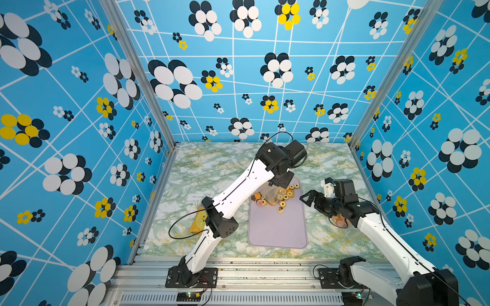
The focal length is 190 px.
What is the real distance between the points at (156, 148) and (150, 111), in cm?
20.7
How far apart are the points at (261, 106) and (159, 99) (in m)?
0.558
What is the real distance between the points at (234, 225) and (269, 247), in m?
0.369
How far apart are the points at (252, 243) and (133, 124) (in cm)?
77.3
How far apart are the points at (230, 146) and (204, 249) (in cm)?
73.1
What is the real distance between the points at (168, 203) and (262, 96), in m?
0.755
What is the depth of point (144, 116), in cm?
96.0
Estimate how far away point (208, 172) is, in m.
1.098
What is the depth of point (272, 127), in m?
1.179
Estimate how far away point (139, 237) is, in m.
0.911
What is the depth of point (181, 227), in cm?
89.0
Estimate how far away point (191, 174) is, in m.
1.088
